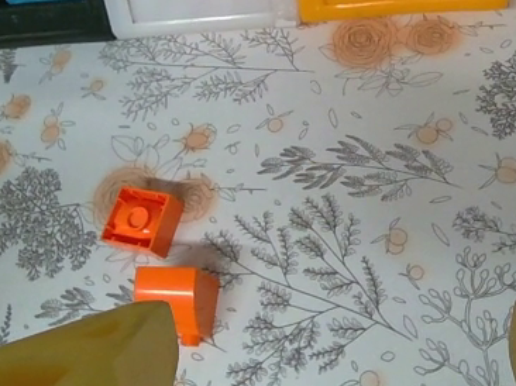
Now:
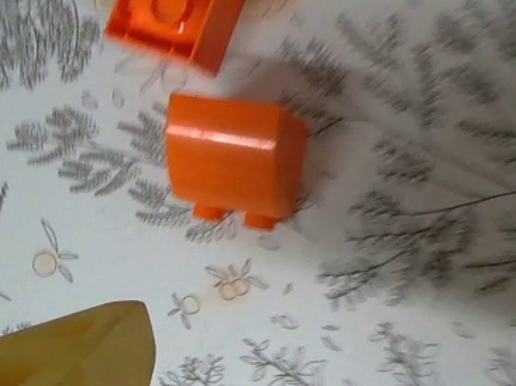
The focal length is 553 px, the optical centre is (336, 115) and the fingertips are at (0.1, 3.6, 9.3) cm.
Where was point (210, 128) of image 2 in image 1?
[159, 287]
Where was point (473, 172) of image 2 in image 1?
[313, 297]
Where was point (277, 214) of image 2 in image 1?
[200, 334]
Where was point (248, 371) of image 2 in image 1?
out of view
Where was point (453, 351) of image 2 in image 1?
out of view
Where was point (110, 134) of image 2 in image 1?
[101, 300]
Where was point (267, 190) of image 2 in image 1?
[192, 320]
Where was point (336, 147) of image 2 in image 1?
[235, 292]
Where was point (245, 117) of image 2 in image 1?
[177, 277]
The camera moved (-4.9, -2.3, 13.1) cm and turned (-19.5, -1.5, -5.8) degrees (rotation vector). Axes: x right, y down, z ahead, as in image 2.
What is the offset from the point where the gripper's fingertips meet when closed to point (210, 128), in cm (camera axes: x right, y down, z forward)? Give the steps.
Match in image 1: (159, 287)
Lens distortion: too large to triangulate
Estimated depth ~ 14.3 cm
Right of the camera = (x - centre x) * depth / focal length = (210 - 336) * 14.3 / 553 = -3.3 cm
Down from the camera = (y - centre y) * depth / focal length = (128 - 115) * 14.3 / 553 = 0.3 cm
From the fingertips = (right, down, depth) - fingertips = (-3.3, 0.3, 14.3) - (0.1, 3.6, 9.3) = (-3.4, -3.3, 5.0) cm
If I closed now, would that point be between the fingertips? no
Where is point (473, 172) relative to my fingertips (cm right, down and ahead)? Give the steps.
Match in image 1: (313, 297)
Lens distortion: small
Without the rotation = (313, 297) rotated by (19.5, 1.5, 5.8) degrees = (320, 101)
Parallax in x = 320 - 473 = -153 px
Pixels from centre = 320 - 336 = -16 px
Depth = (focal length * move right - pixels from centre * move ahead) / parallax = (553 * (-4.9) - (-16) * 13.1) / (-153) = (-2709.7 - (-209.6)) / (-153) = -2500.1 / (-153) = 16.3 cm
Right of the camera = (x - centre x) * depth / focal length = (473 - 336) * 16.3 / 553 = 4.0 cm
Down from the camera = (y - centre y) * depth / focal length = (172 - 115) * 16.3 / 553 = 1.7 cm
From the fingertips = (right, down, depth) - fingertips = (4.0, 1.7, 16.3) - (0.1, 3.6, 9.3) = (3.9, -1.9, 7.0) cm
If I closed now, would that point be between the fingertips? no
